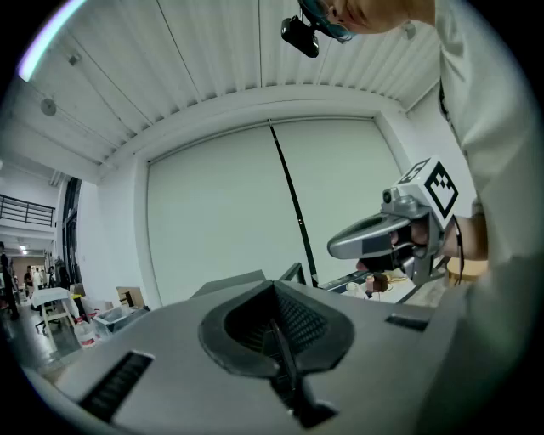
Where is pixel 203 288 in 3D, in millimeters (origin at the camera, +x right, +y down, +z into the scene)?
(-398, 416, 643)

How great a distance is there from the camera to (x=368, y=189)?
1.348 metres

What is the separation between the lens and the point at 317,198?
1316mm

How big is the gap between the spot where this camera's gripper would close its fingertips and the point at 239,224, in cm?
121.1

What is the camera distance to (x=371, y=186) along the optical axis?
1.356 m

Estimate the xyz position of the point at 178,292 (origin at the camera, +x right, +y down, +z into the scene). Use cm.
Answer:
(-105.0, 84.6, 112.9)

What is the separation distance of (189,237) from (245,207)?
2.246 ft

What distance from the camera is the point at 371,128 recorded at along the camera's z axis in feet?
4.932

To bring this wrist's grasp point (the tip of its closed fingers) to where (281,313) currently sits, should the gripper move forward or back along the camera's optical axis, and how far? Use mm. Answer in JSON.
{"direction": "back", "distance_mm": 25}

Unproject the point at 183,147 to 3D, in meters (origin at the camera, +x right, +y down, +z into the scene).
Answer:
(-1.173, -0.929, 1.379)

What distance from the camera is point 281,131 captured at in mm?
1434

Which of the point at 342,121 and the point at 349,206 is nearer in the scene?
the point at 349,206

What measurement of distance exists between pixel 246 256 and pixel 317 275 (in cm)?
74.3

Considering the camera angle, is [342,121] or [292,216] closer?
[292,216]

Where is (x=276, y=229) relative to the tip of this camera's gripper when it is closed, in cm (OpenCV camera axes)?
(4.0, 7.2, 117.0)

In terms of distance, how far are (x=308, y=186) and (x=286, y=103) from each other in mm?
1098

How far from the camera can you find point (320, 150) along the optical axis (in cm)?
140.1

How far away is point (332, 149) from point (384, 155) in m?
0.914

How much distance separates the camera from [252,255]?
4.051ft

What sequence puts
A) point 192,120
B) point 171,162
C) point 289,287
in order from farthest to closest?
point 171,162
point 192,120
point 289,287

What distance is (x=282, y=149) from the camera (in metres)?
1.394

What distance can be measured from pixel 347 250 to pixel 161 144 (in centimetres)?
214.1

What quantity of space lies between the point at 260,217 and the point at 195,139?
4.402 feet

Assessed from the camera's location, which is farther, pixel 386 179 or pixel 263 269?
pixel 386 179

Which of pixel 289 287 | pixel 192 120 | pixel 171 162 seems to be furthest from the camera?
pixel 171 162

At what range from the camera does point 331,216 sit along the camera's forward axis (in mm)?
1291

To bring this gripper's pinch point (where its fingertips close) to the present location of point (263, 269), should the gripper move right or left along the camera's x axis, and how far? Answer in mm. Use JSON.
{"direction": "left", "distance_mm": 95}
